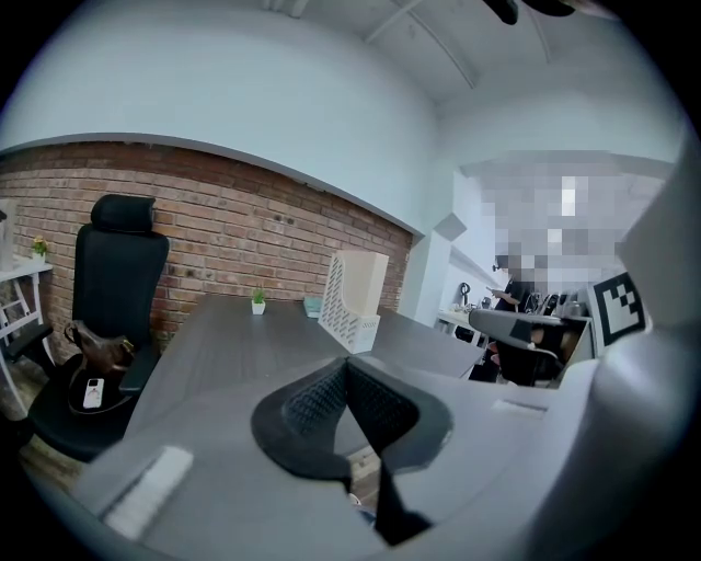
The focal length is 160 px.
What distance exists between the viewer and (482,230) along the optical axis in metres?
2.17

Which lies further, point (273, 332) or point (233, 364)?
point (273, 332)

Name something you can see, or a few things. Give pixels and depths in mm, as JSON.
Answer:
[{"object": "file holder", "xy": [353, 302], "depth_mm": 534}]

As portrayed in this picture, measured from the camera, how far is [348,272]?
57.4cm

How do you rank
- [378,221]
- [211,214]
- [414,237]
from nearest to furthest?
1. [211,214]
2. [378,221]
3. [414,237]

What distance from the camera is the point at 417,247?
138.8 centimetres

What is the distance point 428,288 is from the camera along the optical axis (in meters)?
1.37

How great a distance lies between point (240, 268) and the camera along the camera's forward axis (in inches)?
29.46

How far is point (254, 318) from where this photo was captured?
580mm

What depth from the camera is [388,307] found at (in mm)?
1406

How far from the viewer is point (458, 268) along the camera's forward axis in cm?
217.7

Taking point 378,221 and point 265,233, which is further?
point 378,221

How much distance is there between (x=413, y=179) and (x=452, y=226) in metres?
0.54

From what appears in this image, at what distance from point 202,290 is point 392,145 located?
1476 millimetres

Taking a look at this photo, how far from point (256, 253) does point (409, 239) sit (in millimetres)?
1219

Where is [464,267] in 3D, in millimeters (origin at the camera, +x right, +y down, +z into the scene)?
(1863, -163, 2290)

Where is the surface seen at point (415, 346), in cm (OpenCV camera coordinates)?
(28.7, 28.8, 63.3)

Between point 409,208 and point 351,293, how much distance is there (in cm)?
94.9
